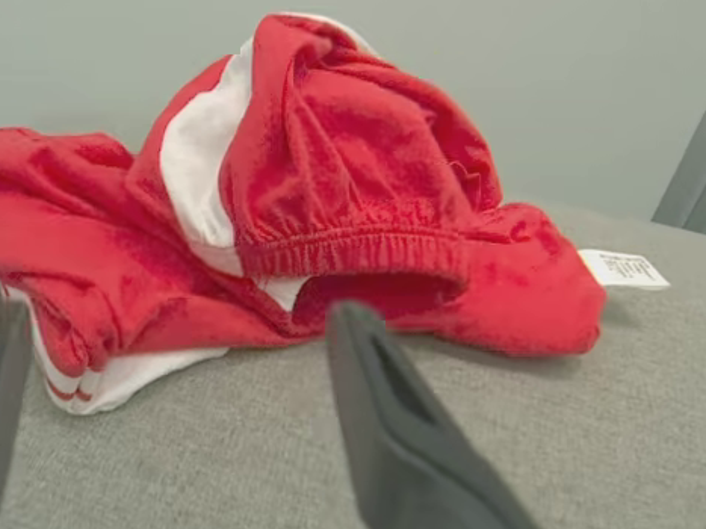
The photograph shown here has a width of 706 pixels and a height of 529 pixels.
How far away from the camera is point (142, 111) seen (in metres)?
0.840

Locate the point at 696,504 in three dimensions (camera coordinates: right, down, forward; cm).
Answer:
(11.2, 8.1, 28.2)

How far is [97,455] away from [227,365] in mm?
66

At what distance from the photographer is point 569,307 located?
12.69 inches

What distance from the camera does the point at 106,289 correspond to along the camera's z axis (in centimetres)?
23.5

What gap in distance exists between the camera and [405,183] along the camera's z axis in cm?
28.8

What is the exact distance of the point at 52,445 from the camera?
0.229 metres

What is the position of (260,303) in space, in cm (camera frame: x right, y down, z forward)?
(-3.5, 1.5, 28.6)

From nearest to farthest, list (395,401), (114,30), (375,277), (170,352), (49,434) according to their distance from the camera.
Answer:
(395,401) < (49,434) < (170,352) < (375,277) < (114,30)

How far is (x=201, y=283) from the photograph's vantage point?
0.285 meters

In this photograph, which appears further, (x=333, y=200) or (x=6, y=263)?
(x=333, y=200)

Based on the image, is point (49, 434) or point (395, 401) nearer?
point (395, 401)

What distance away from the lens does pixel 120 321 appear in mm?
233

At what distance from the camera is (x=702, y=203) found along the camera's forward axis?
2.750 feet

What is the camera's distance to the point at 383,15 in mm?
767

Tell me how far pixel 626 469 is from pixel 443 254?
97 millimetres

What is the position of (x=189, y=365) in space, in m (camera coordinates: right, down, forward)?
(-0.061, 0.038, 0.276)

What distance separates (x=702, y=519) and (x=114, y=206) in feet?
0.766

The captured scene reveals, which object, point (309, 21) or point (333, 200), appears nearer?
point (333, 200)

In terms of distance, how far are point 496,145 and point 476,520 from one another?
767mm

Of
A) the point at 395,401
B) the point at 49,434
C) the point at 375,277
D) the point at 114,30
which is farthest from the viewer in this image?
the point at 114,30

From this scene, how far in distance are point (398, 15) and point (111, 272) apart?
0.588 meters

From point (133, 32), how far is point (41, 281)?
64.2 centimetres
